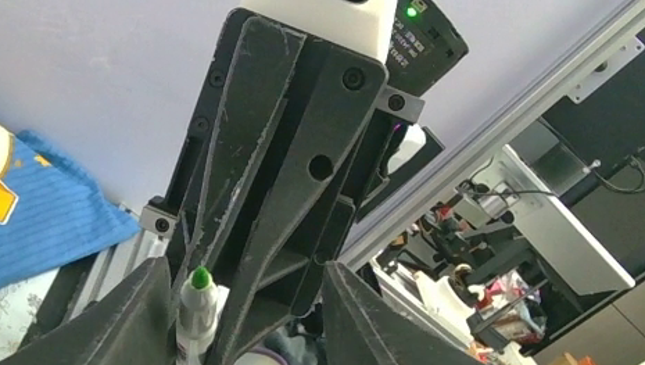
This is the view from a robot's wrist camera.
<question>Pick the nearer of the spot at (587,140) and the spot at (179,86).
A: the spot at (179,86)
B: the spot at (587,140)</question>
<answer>A: the spot at (179,86)</answer>
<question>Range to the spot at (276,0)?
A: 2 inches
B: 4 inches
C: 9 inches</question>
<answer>C: 9 inches</answer>
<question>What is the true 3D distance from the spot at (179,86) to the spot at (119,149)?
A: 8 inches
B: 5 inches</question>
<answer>B: 5 inches</answer>
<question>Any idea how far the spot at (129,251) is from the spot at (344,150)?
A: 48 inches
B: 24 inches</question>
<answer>B: 24 inches</answer>
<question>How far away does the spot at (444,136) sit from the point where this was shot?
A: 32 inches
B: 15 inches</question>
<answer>A: 32 inches</answer>
